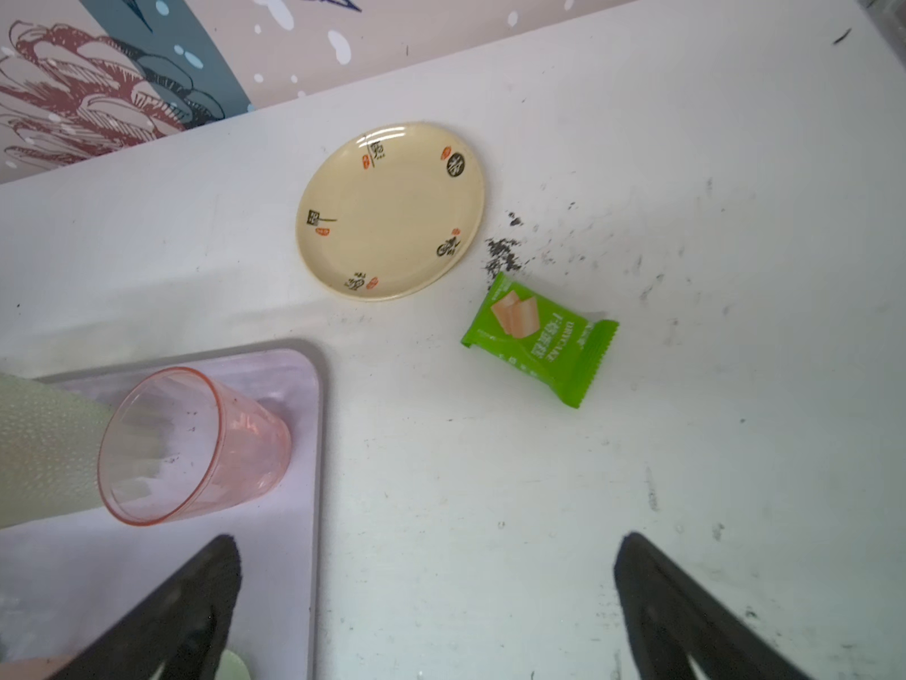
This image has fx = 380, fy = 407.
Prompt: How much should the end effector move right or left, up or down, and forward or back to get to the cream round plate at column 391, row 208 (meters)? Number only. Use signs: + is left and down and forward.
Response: (0.027, -0.033, 0.256)

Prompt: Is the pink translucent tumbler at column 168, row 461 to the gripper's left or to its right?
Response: left

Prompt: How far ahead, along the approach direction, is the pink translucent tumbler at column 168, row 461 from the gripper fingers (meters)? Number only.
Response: 0.104

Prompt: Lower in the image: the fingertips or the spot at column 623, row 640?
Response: the spot at column 623, row 640

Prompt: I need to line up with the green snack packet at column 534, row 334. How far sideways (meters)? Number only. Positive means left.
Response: -0.066

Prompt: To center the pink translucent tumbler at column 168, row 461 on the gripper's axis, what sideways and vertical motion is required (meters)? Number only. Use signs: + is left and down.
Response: (0.147, 0.072)

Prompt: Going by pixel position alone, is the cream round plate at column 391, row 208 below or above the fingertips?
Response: above

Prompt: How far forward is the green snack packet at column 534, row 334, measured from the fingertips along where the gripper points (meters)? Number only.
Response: 0.145

